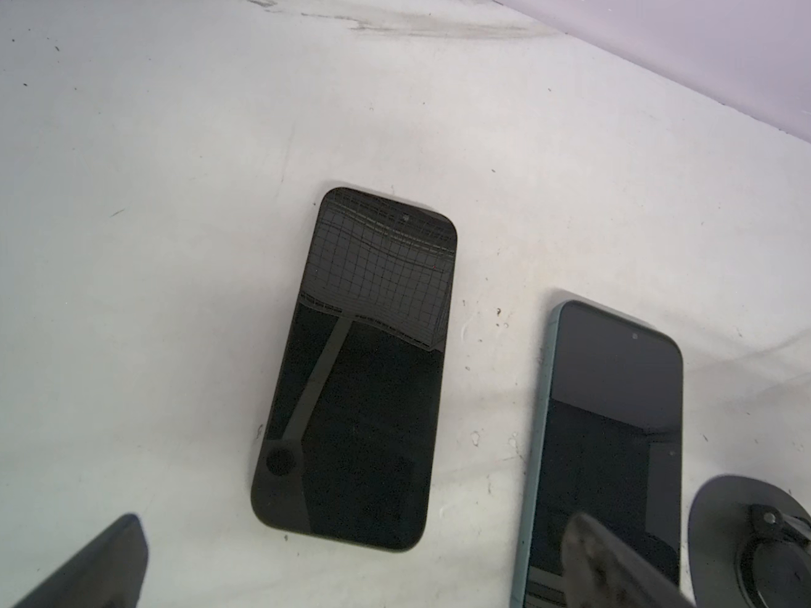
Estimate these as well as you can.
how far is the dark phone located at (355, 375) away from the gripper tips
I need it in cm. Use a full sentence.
Measured from the fingertips, the dark phone located at (355, 375) is 9.5 centimeters away.

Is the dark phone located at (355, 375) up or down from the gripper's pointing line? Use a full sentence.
In the gripper's frame, the vertical direction toward the dark phone located at (355, 375) is down.

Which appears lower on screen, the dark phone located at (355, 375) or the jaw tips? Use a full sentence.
In the image, the jaw tips appear lower than the dark phone located at (355, 375).

